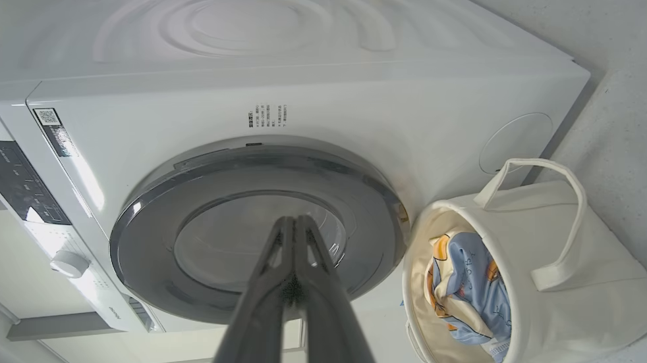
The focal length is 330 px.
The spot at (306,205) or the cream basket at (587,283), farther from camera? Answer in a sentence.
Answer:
The spot at (306,205) is deeper.
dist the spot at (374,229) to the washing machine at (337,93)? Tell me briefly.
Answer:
About 24.2 cm, straight-line.
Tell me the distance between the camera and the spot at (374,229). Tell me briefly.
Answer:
Close to 53.4 cm.
